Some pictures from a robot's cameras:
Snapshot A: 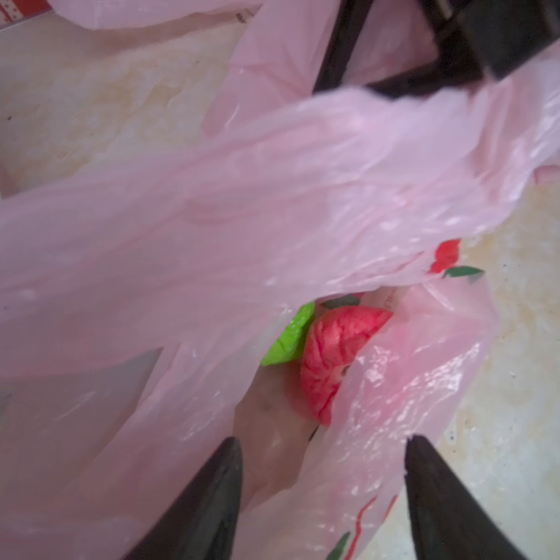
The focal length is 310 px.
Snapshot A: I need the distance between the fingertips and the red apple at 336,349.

69mm.

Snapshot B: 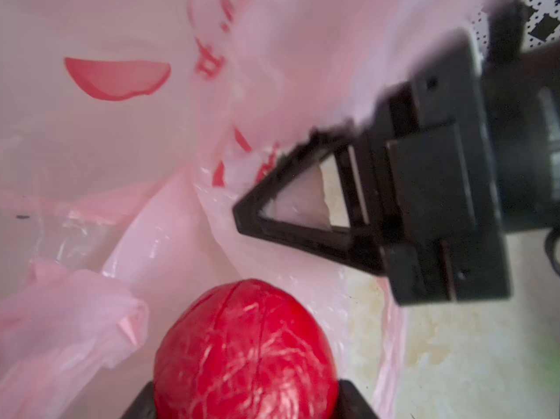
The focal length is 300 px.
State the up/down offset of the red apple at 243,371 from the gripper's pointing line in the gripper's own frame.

Up by 25mm.

